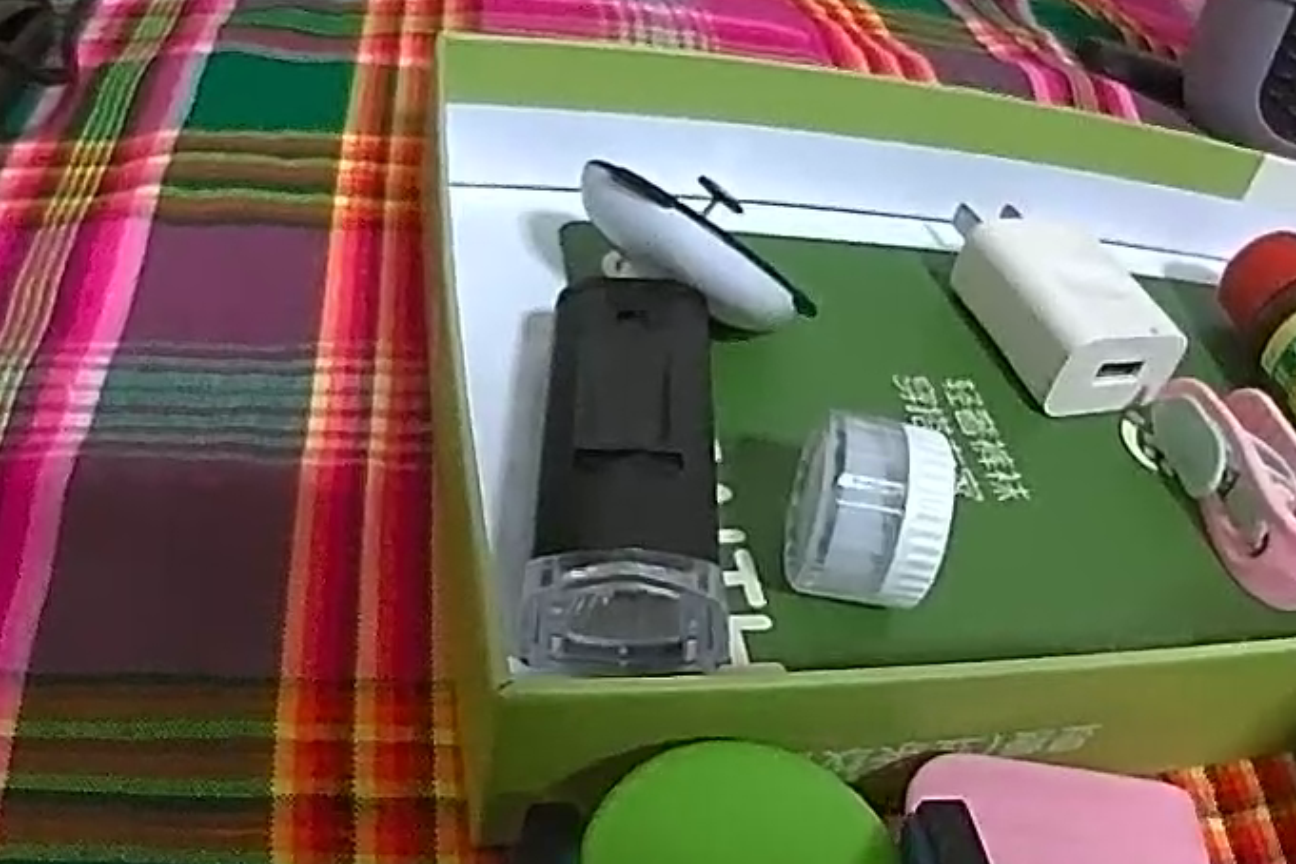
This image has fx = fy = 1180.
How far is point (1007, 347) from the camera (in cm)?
22.4
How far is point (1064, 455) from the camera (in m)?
0.21
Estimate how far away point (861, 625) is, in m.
0.17
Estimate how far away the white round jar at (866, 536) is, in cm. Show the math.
Real span ≈ 2.6 cm
Edge pixels: (856, 604), (884, 417)
Apparent span = √((884 - 856)² + (604 - 417)²) = 189 px
Distance = focal length · real span / apparent span = 1180 · 2.6 / 189 = 16.2 cm
